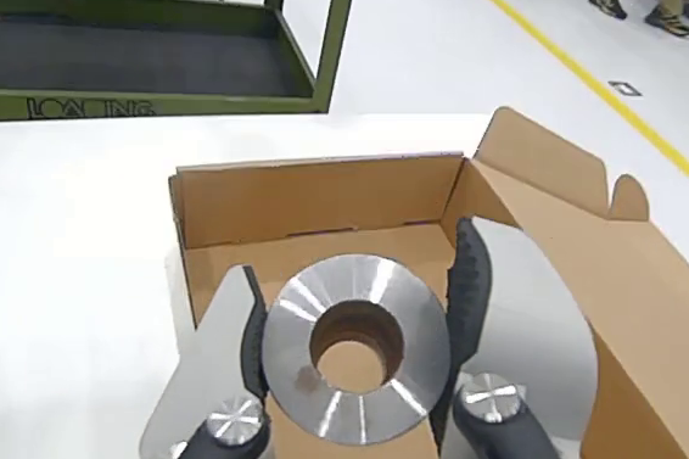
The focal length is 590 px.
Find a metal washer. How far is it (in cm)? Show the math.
Location: (334, 284)
Edges: (356, 255), (356, 444)
Size in pixels = 444 - 255 = 189 px
True size: about 3.7 cm
Depth = focal length * true size / size in pixels = 590 * 3.7 / 189 = 11.6 cm
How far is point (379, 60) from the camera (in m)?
2.010
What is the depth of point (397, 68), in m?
1.985
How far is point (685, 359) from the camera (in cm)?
38.3
